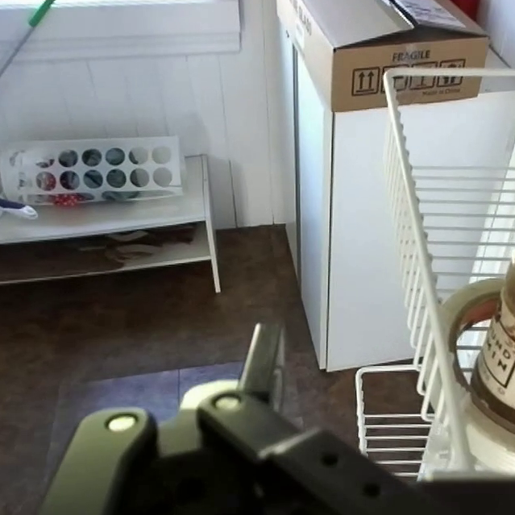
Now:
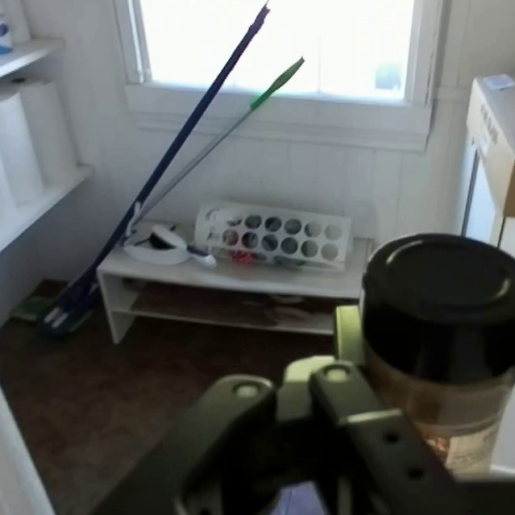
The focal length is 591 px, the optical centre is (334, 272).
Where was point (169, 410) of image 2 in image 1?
[27, 380]
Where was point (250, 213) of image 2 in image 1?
[61, 149]
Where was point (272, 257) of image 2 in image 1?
[99, 194]
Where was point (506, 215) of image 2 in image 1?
[334, 110]
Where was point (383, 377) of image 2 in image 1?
moved
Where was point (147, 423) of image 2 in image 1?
[5, 399]
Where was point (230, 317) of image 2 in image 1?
[69, 267]
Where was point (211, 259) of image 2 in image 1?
[29, 209]
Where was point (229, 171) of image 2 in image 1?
[23, 105]
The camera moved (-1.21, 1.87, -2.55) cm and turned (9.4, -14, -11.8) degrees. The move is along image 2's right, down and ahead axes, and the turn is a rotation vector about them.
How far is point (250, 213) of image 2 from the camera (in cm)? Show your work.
In image 1: (61, 149)
Lens distortion: small
With the camera's turn undone = (61, 149) rotated by (-9.4, 14, 11.8) degrees = (243, 219)
Parallax in x = 243 - 250 = -7 px, too small to triangulate
Depth by eye ≈ 161.9 cm
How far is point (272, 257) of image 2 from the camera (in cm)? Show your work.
In image 1: (99, 194)
Lens distortion: small
With the camera's turn undone = (99, 194) rotated by (-9.4, 14, 11.8) degrees = (265, 264)
Parallax in x = 265 - 272 = -7 px, too small to triangulate
Depth by eye ≈ 161.2 cm
